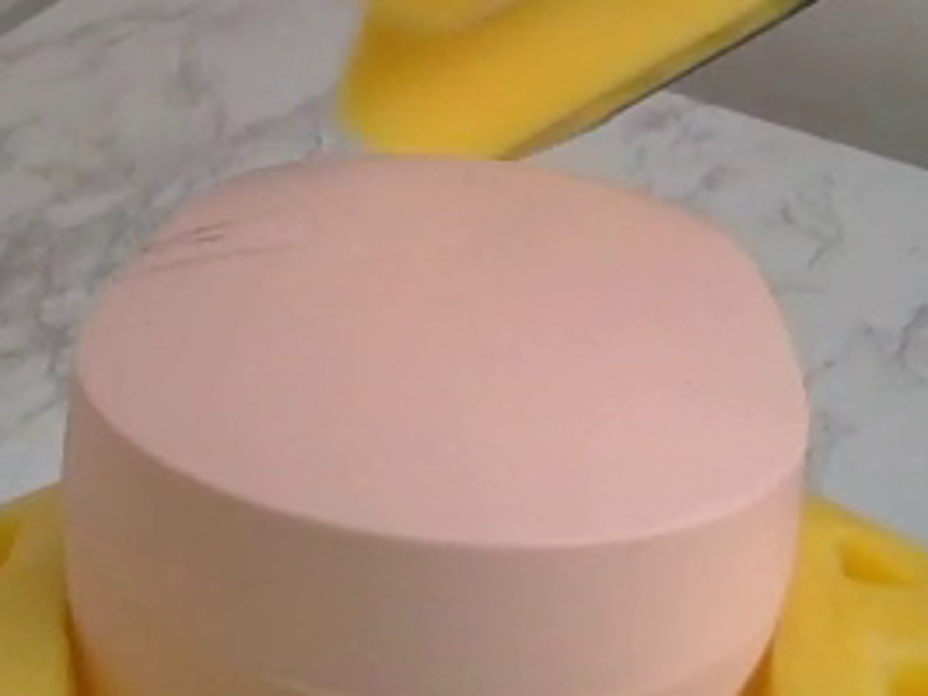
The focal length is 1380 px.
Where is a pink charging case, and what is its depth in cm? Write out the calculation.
Location: (432, 466)
Edges: (69, 515), (788, 563)
Size in the image = √((788 − 69)² + (563 − 515)²) = 721 px
Physical size ≈ 3.6 cm
Distance from the camera = focal length × physical size ÷ size in the image = 1380 × 3.6 ÷ 721 = 6.9 cm
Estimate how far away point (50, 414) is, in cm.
54.5
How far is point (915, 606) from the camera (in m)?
0.07
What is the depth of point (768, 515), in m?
0.07
